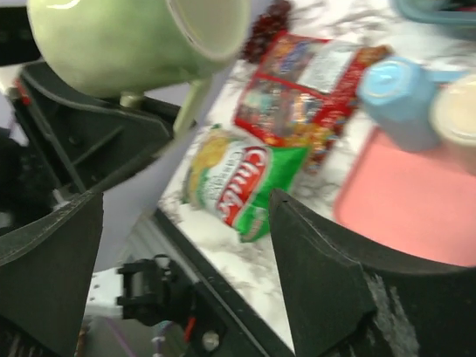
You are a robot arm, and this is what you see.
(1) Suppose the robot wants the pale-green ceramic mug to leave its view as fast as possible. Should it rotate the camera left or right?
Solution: Right
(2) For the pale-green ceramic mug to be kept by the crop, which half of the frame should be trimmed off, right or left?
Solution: Right
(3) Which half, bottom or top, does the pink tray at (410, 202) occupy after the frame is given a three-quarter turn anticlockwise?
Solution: Bottom
